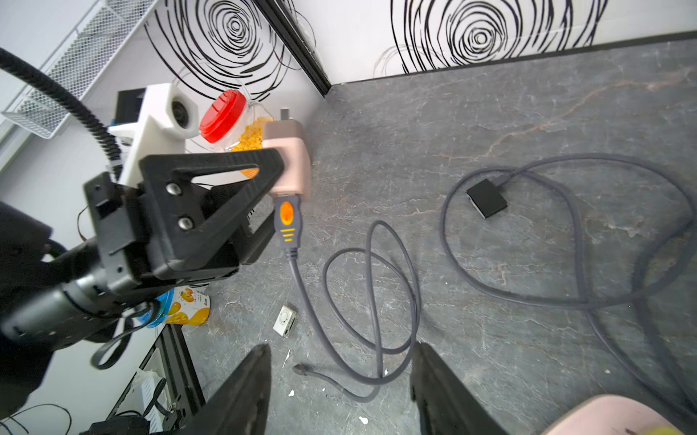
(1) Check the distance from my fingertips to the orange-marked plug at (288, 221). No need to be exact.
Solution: around 0.09 meters
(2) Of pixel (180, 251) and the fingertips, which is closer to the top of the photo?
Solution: pixel (180, 251)
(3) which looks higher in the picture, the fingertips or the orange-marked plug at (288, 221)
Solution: the orange-marked plug at (288, 221)
